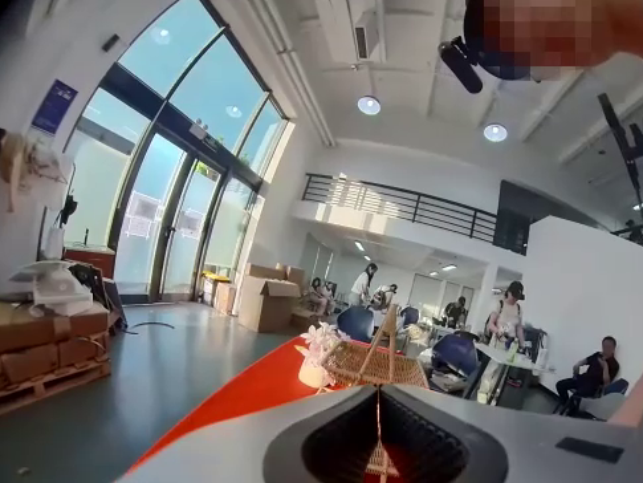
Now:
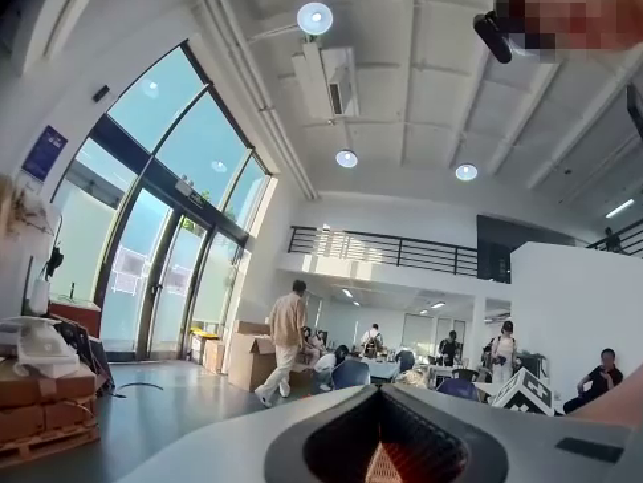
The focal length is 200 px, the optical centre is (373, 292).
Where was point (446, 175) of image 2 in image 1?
[473, 134]
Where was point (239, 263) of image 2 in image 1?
[252, 208]
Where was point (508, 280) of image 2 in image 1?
[523, 252]
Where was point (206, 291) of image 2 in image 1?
[218, 235]
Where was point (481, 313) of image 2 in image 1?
[491, 282]
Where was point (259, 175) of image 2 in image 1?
[275, 120]
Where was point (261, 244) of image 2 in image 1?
[275, 190]
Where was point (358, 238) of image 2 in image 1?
[375, 190]
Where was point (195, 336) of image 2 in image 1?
[207, 279]
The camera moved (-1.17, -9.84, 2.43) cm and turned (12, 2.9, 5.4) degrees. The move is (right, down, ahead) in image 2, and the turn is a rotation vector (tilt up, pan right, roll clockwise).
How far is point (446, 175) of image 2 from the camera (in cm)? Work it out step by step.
Match in image 1: (473, 134)
Lens distortion: too large to triangulate
Estimated depth ≈ 507.5 cm
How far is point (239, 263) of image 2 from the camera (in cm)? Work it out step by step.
Match in image 1: (252, 208)
Lens distortion: too large to triangulate
Estimated depth ≈ 370.8 cm
